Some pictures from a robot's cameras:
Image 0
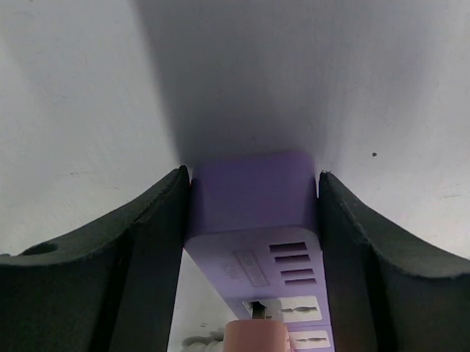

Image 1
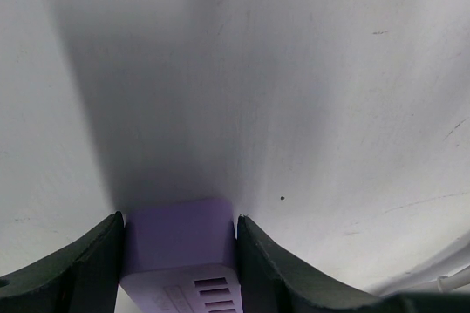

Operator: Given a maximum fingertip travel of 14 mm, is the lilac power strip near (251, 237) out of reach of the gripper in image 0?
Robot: Yes.
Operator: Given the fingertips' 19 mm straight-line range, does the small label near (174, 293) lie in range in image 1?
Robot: No.
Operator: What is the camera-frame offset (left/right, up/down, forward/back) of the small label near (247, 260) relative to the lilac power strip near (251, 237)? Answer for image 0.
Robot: 2 mm left, 12 mm down, 12 mm forward.
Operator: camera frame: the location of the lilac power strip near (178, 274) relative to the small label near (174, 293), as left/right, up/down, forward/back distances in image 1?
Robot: 2 mm right, 11 mm up, 11 mm back.
